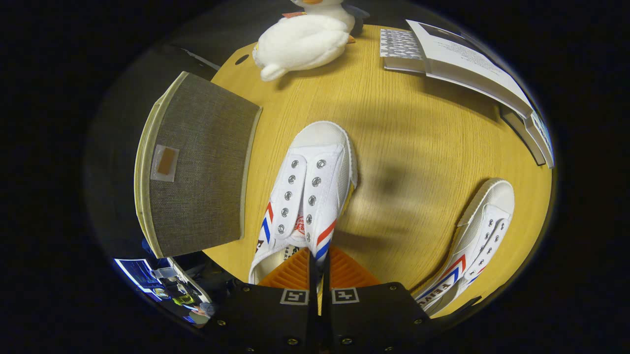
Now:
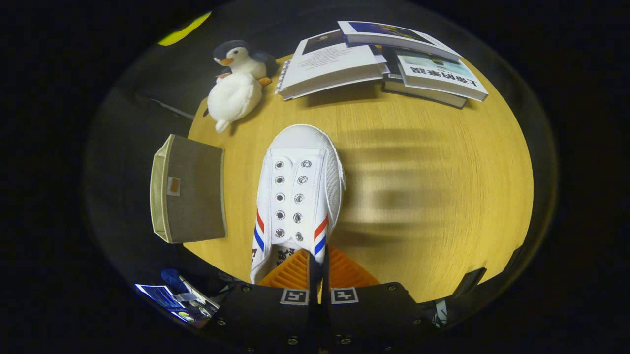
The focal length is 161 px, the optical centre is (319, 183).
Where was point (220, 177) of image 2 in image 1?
[247, 151]
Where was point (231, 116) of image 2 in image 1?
[295, 62]
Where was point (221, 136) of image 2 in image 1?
[263, 88]
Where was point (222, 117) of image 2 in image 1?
[277, 61]
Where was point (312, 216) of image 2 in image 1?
moved
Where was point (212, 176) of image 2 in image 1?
[235, 147]
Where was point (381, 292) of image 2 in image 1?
on the gripper
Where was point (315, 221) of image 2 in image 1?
moved
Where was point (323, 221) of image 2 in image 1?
moved
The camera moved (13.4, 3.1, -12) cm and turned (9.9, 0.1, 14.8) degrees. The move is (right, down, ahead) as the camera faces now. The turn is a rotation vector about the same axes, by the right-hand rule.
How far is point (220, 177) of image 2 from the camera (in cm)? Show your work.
Match in image 1: (247, 151)
Lens distortion: too large to triangulate
Depth ≈ 36.8 cm
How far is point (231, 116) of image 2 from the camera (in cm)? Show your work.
Match in image 1: (295, 62)
Lens distortion: too large to triangulate
Depth ≈ 32.0 cm
